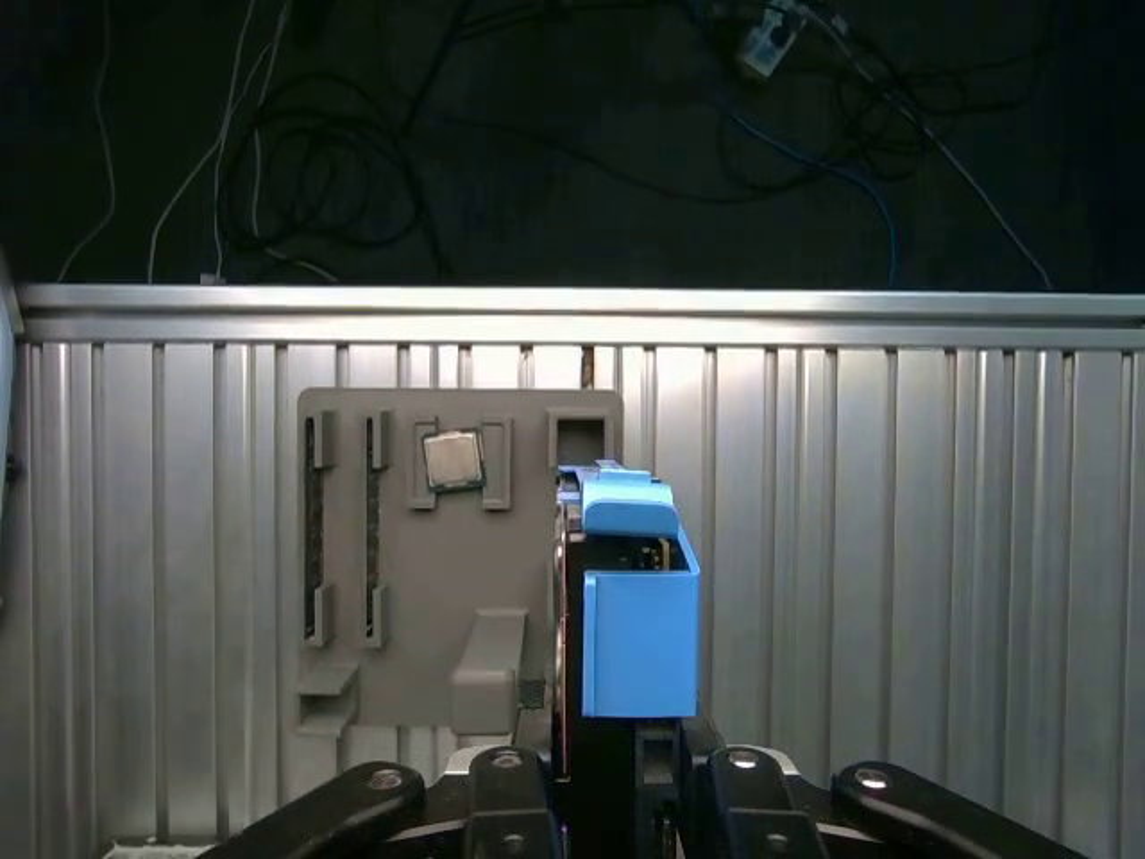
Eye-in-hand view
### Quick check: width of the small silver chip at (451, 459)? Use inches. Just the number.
1.3

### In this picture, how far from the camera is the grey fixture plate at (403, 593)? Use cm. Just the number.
45.4

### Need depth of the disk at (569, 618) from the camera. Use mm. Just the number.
119

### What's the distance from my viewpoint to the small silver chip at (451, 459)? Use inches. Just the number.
17.4

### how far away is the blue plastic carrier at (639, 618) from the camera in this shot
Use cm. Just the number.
11.4

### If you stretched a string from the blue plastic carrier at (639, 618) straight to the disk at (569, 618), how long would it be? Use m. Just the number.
0.012

